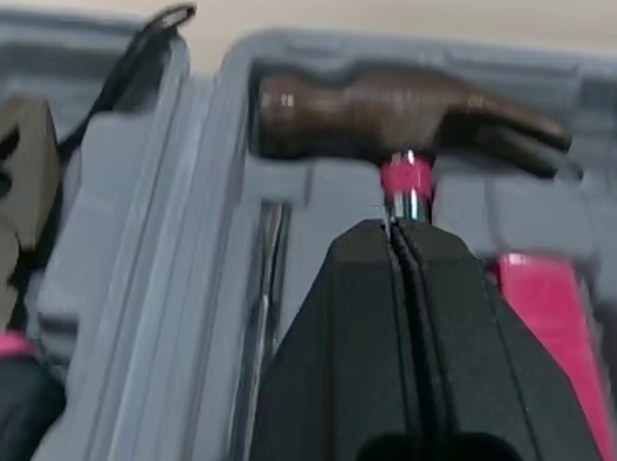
1. Tell me which of the spot at pixel <412, 278> and the spot at pixel <305, 108> sits nearer to the lens.
the spot at pixel <412, 278>
2. How far do you reckon the spot at pixel <459, 323> is from the spot at pixel <305, 108>? Answer in millimetres.
103 mm
3. In this picture, how far from the camera is the spot at pixel <525, 291>? Answer in millimetres.
133 mm
4. camera to the spot at pixel <17, 318> distance pls
Answer in millimetres.
130 mm
5. Is the camera more than 63 mm away from the spot at pixel <543, 323>? True or false?
true
6. Let me know the depth of the spot at pixel <401, 85>. Answer in millimetres.
166 mm
7. Say the depth of the spot at pixel <459, 323>. Answer in millimetres.
69 mm
8. What is the distance between the spot at pixel <525, 291> and the spot at pixel <543, 323>, measured point to point? Answer in millimetres.
8 mm
